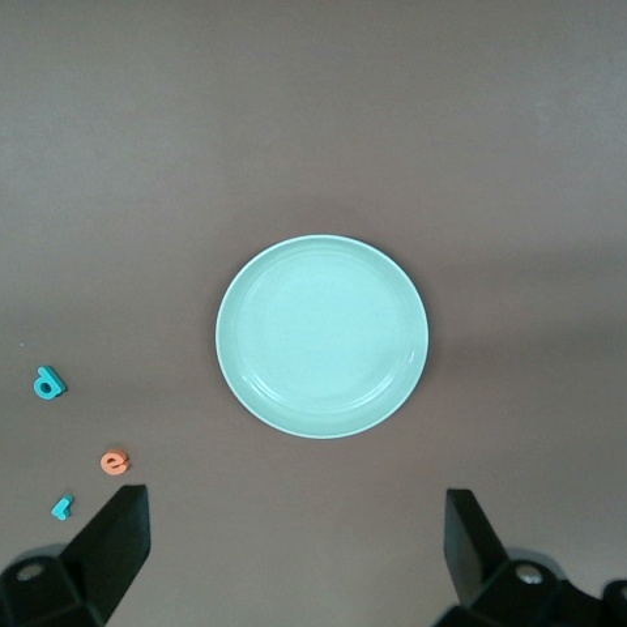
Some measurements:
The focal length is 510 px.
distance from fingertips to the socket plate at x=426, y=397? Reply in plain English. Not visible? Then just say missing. missing
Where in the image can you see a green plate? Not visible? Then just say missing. x=321, y=336
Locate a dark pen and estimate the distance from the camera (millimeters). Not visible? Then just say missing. missing
